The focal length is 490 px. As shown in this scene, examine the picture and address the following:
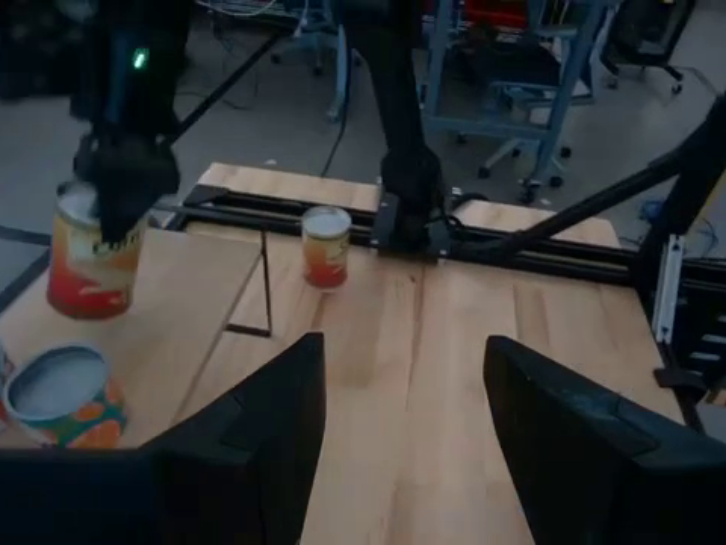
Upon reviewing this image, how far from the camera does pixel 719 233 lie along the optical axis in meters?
2.432

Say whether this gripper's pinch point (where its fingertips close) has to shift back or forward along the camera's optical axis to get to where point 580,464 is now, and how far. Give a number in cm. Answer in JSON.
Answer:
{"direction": "back", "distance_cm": 4.0}

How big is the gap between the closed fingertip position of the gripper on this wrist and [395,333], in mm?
560

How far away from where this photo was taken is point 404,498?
49.5 cm

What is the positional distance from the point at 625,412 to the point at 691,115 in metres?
4.335

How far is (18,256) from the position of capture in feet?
6.698

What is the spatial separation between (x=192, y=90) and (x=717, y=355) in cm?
347.0

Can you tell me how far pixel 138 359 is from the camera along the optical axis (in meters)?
0.422

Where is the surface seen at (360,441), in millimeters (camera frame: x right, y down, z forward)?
(-2, 187, 541)

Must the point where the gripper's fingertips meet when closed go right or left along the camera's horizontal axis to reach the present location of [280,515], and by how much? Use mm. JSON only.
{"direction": "left", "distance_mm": 24}

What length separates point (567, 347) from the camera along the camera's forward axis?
664mm

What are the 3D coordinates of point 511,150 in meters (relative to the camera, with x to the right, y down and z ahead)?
(0.868, -0.708, 2.833)

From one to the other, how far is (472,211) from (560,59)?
2.213 meters

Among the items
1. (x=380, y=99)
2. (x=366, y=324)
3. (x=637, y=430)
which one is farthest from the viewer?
(x=366, y=324)

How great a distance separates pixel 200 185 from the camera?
887 millimetres

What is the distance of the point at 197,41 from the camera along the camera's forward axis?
13.354ft

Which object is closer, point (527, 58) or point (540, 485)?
point (540, 485)

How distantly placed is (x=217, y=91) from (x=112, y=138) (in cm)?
324.8

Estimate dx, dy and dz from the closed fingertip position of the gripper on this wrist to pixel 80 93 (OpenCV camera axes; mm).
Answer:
(-194, -136, 208)

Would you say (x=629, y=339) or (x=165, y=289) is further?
(x=629, y=339)

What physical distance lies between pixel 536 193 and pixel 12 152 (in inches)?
109.33

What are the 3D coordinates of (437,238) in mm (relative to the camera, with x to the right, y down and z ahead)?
(120, -54, 783)

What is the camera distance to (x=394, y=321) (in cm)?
68.1

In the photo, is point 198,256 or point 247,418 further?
point 198,256

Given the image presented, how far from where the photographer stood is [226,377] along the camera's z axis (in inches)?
23.43

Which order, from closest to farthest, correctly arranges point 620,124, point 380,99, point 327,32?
point 380,99, point 620,124, point 327,32

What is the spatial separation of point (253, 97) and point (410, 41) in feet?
10.376
